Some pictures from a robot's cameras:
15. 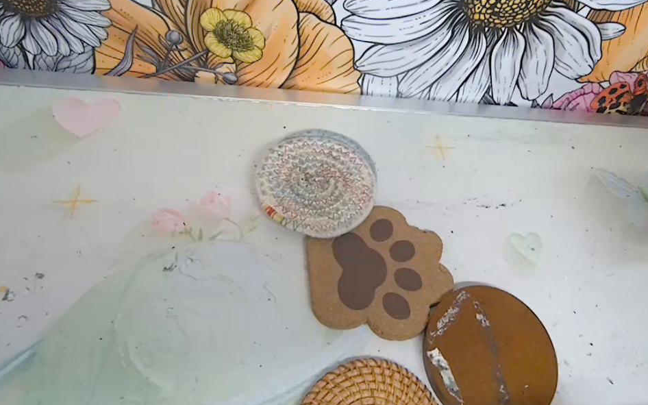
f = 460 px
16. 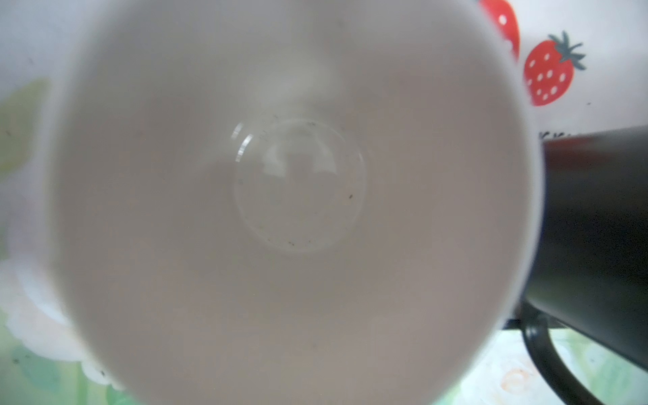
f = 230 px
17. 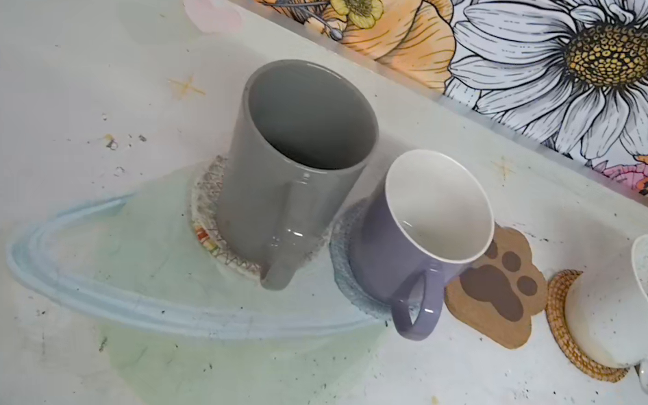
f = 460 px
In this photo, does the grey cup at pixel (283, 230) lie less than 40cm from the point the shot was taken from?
yes
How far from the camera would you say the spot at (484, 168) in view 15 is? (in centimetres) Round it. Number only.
48
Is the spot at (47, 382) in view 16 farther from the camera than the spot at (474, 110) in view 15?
no
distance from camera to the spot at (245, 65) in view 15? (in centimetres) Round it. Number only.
53
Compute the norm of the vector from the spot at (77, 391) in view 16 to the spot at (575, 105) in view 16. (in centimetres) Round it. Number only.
33
